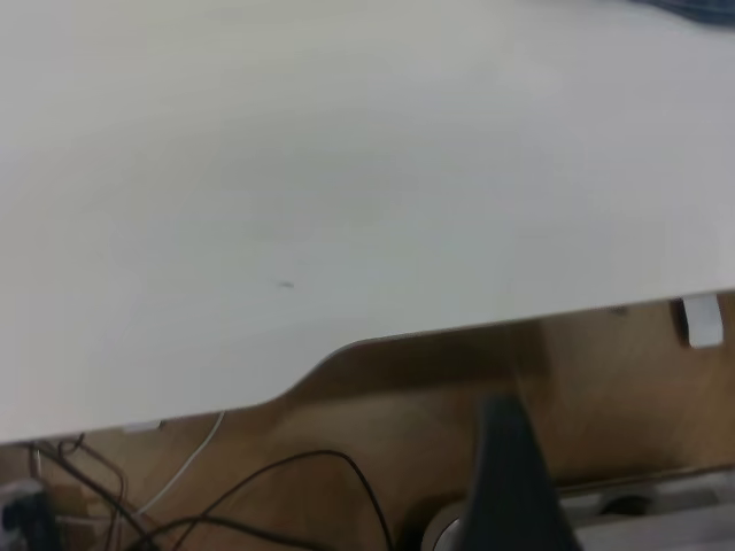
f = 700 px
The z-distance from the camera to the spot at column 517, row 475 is 9.7 cm.
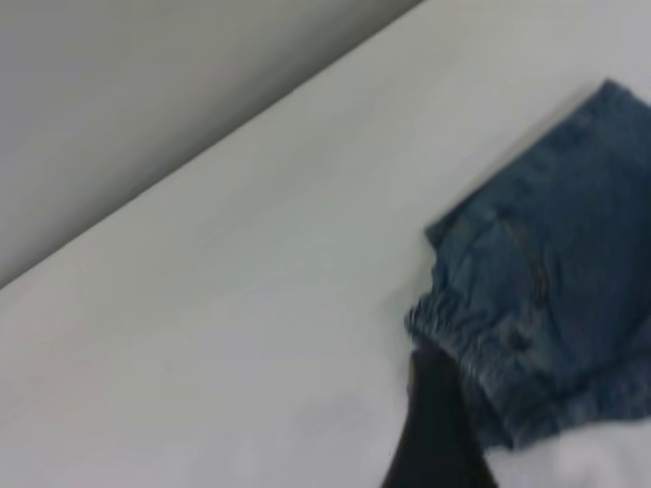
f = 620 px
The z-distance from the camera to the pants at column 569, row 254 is 46.2 cm.
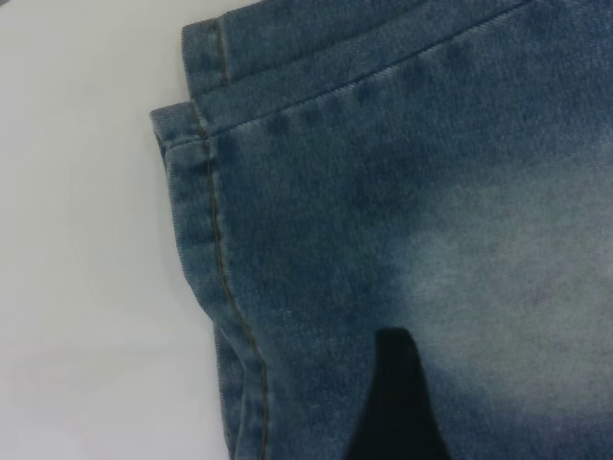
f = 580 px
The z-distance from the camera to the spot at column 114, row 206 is 23.1 cm.
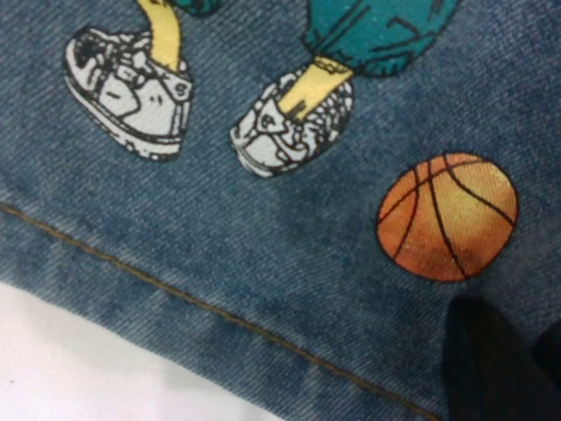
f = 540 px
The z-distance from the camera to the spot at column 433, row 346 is 10.9 cm.
